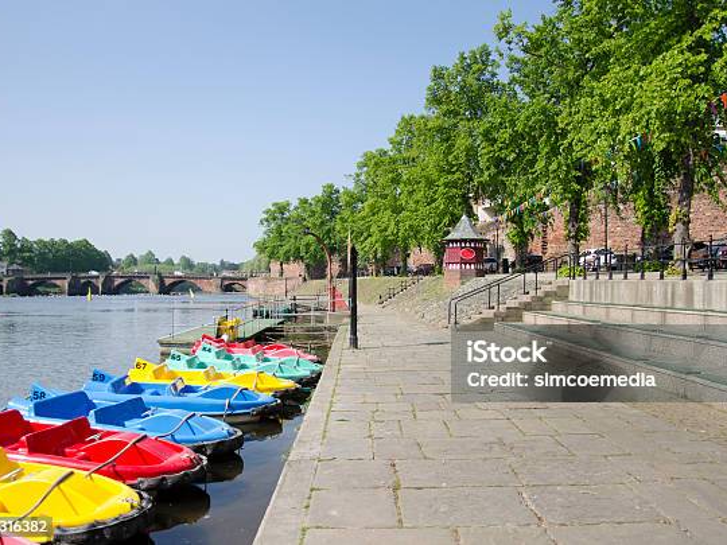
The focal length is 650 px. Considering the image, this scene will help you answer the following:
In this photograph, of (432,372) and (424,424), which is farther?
(432,372)

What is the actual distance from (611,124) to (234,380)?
44.1ft

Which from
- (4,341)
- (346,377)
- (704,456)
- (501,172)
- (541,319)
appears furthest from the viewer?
(4,341)

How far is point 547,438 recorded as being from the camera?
7325 mm

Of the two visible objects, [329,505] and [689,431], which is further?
[689,431]

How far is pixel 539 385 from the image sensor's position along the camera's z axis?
1148 cm

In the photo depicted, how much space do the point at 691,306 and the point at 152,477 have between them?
10.3 m

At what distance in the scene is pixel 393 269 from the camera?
70946 millimetres

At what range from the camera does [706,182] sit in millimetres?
21298

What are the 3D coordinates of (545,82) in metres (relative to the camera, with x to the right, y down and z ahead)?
(7.85, -8.16, 27.75)

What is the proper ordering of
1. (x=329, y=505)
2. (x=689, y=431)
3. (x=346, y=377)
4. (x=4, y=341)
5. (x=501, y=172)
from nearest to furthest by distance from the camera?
(x=329, y=505) < (x=689, y=431) < (x=346, y=377) < (x=501, y=172) < (x=4, y=341)

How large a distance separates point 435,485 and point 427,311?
24776 millimetres

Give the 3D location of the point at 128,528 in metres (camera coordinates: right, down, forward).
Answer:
(-2.20, 2.39, 6.12)

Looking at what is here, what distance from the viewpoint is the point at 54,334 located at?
4511cm

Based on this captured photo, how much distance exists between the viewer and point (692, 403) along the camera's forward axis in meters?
8.86

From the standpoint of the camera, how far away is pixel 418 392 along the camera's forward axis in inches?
423

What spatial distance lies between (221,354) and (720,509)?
16.3 m

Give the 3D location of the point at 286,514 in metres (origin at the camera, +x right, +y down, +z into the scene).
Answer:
(-0.59, 1.86, 4.99)

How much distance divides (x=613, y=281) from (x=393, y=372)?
652 centimetres

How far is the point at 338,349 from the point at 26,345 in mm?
26343

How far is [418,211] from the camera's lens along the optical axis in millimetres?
41498

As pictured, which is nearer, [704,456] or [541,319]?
[704,456]

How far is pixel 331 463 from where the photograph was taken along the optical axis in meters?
6.45
